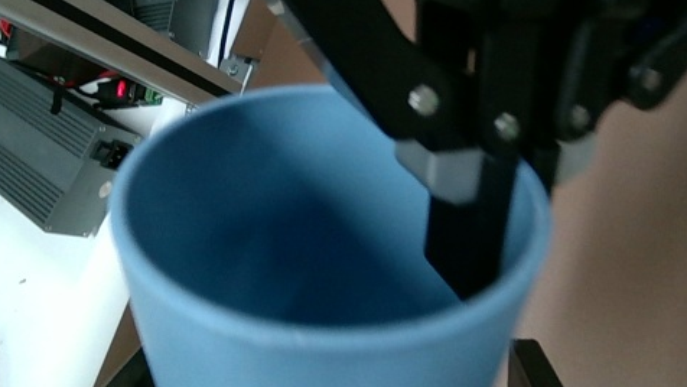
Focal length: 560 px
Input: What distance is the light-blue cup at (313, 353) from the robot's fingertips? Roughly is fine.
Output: Estimated at 9 centimeters.
